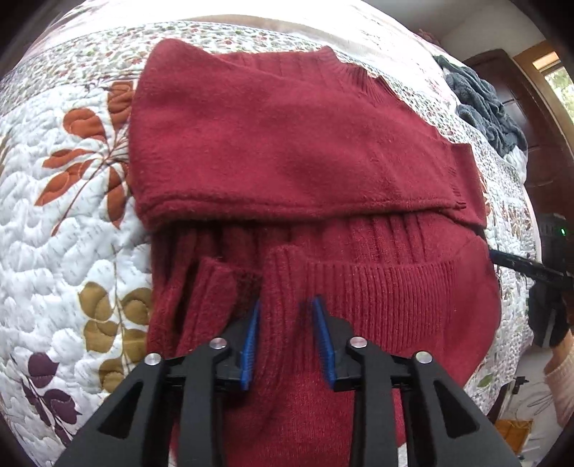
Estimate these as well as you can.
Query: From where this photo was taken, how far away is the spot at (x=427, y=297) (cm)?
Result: approx. 15.6 centimetres
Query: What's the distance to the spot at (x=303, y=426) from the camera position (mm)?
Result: approx. 100 millimetres
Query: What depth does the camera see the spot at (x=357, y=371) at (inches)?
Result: approx. 2.6 inches
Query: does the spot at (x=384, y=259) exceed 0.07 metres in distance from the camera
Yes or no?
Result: yes
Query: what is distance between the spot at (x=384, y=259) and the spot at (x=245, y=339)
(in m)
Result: approx. 0.121 metres
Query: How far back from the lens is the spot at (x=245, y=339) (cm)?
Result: approx. 8.2 centimetres
